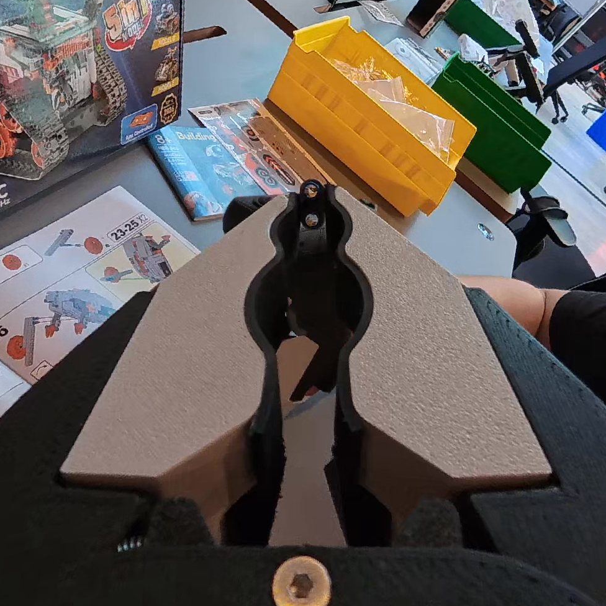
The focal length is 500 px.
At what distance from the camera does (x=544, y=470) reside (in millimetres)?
67

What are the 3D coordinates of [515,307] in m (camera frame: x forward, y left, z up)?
(0.545, -0.234, 0.002)

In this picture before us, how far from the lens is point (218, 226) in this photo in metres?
0.496

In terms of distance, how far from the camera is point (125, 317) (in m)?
0.092

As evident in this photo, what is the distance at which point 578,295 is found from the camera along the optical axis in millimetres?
544

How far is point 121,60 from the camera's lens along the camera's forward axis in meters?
0.393

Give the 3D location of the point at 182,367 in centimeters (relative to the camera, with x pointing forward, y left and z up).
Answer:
(8.2, 1.9, -0.9)

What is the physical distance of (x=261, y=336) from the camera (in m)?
0.087

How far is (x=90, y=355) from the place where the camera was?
0.279 feet

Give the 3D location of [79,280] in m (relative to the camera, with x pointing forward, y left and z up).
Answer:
(0.378, 0.166, 0.022)

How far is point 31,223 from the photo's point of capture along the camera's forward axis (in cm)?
38.7

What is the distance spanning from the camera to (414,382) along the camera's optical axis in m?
0.079
